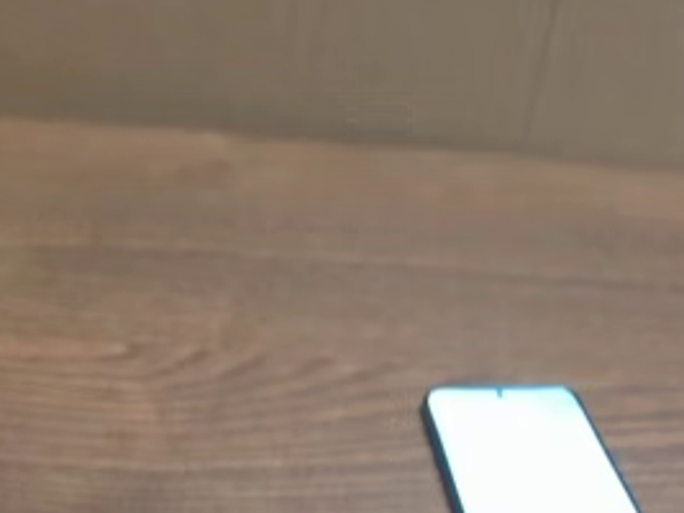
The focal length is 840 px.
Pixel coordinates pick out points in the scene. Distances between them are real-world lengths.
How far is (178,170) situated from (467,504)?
0.32 metres

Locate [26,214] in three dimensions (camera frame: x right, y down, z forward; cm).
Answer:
(-19.9, -2.7, 51.1)

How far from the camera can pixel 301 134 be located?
64.9cm

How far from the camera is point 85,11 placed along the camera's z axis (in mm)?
596

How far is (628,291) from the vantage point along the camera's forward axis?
20.00 inches

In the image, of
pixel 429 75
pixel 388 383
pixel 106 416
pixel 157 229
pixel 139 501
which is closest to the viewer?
pixel 139 501

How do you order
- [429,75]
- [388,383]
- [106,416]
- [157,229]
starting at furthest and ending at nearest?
[429,75]
[157,229]
[388,383]
[106,416]

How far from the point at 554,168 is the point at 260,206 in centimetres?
23.0

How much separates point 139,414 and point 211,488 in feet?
0.18

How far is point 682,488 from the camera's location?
385mm

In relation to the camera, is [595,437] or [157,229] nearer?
[595,437]

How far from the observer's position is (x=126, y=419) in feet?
1.25

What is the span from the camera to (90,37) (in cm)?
60.7

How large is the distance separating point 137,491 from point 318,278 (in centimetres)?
17.6

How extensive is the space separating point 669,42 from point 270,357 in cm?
38.2

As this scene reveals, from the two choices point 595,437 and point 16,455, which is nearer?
point 16,455

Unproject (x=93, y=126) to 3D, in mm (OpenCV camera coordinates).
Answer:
(-190, -99, 616)

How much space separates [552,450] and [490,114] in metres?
0.32

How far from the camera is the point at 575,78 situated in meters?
0.62

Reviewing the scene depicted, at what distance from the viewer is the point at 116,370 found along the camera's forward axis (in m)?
0.41

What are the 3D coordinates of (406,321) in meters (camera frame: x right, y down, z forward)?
(0.033, 0.035, 0.462)

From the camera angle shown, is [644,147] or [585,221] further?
[644,147]

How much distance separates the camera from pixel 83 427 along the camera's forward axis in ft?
1.22
